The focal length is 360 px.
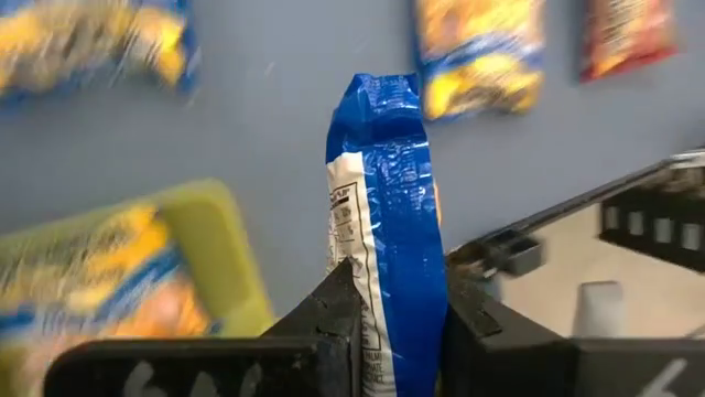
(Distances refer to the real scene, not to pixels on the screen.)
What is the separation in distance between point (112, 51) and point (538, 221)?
43.2cm

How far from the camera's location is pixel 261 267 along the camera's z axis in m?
0.31

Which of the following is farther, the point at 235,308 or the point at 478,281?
the point at 478,281

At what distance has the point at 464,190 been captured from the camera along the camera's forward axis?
14.64 inches

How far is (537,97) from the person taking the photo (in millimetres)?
377

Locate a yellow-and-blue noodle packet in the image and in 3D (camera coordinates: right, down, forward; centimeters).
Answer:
(386,221), at (0.7, 0.4, 7.9)

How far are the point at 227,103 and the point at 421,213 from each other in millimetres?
235

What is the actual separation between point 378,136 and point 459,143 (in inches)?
11.52

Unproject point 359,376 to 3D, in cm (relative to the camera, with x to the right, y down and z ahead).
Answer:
(0.1, 3.6, 7.3)

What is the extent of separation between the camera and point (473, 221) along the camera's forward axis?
0.39 metres

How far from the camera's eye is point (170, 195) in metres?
0.27

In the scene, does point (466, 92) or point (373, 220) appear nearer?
point (373, 220)

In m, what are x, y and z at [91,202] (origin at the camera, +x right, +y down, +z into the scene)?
(-0.188, 0.000, 0.252)

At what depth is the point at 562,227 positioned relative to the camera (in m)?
0.44

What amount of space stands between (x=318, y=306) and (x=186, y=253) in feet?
0.81

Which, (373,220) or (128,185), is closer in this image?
(373,220)

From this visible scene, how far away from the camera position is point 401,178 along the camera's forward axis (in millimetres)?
80

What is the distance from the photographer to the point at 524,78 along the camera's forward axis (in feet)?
1.05
